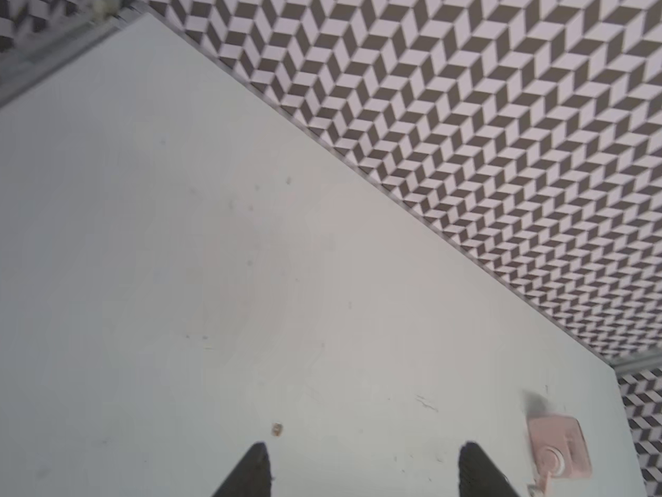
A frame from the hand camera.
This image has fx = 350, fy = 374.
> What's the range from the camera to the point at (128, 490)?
That's 25.8cm.
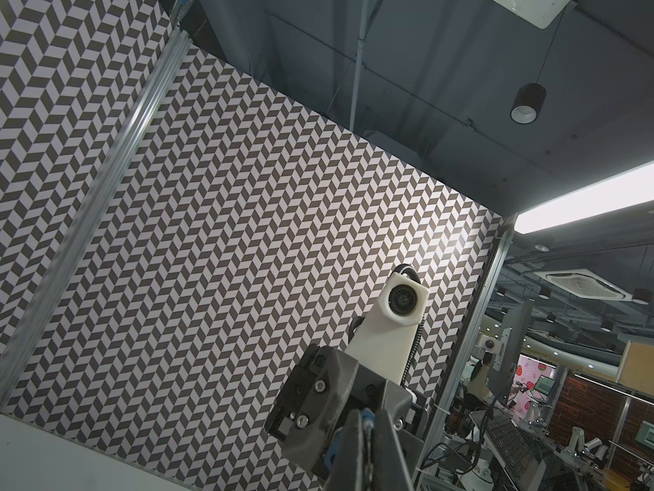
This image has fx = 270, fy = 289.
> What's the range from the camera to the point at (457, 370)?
That's 67.7cm.
